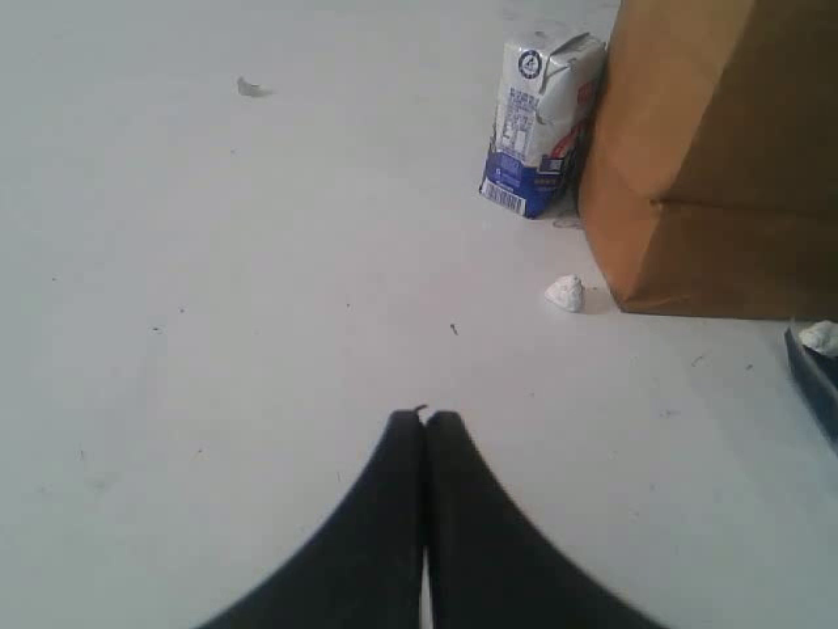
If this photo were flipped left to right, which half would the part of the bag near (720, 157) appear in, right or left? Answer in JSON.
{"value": "left"}
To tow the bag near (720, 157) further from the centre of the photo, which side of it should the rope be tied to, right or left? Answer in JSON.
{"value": "right"}
